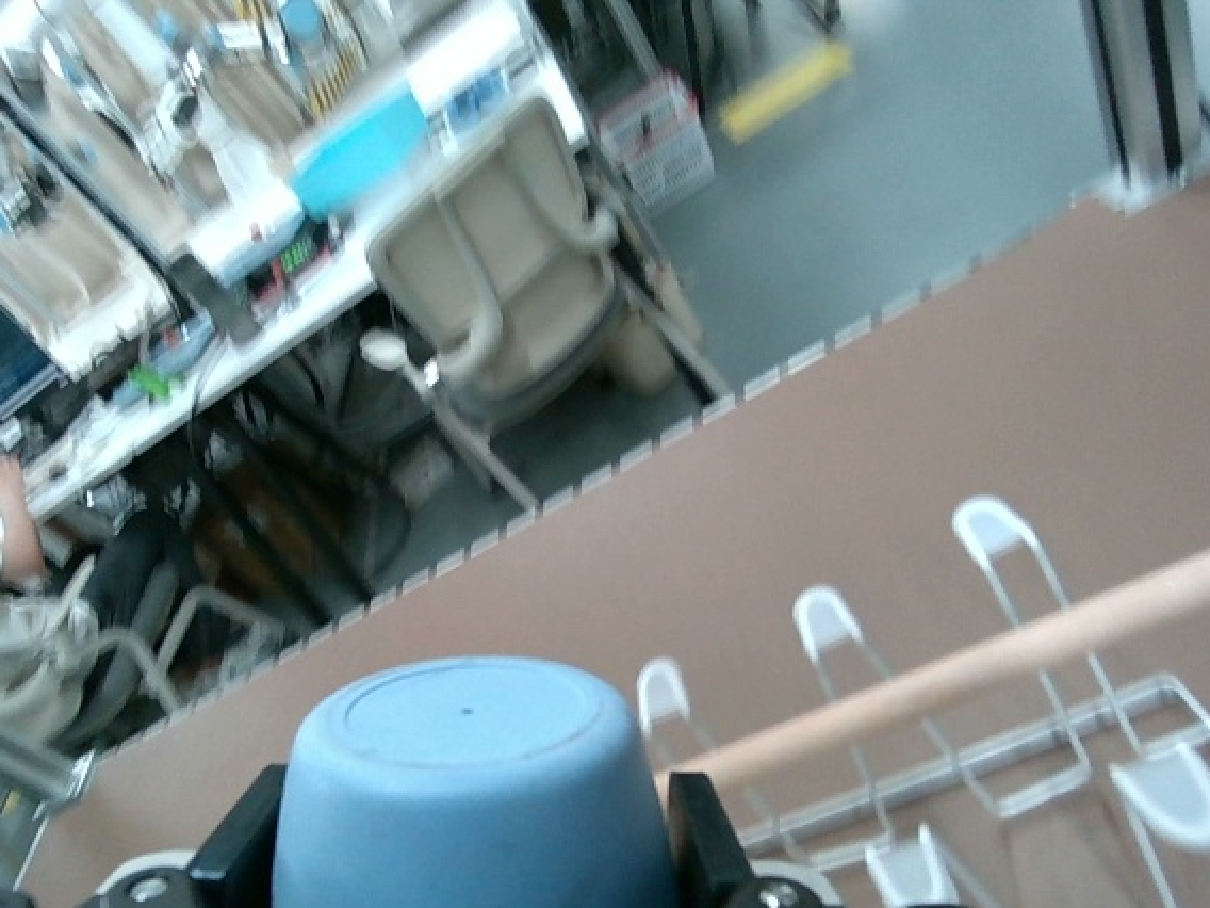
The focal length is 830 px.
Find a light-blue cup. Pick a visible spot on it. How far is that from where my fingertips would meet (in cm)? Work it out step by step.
Where the fingertips would meet: pixel (487, 833), depth ≈ 16.4 cm
Light-blue cup: pixel (473, 864), depth ≈ 10.5 cm
Forward = object depth - fingertip depth = 10.5 - 16.4 = -5.9 cm
Right of the fingertips ≈ 0.2 cm
Down from the fingertips ≈ -1.8 cm
Total distance = √(forward² + right² + down²) = √((-5.9)² + 0.2² + (-1.8)²) = 6.2 cm
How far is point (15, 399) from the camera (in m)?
2.228
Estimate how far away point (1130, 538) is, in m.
0.410
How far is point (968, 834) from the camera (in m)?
0.362
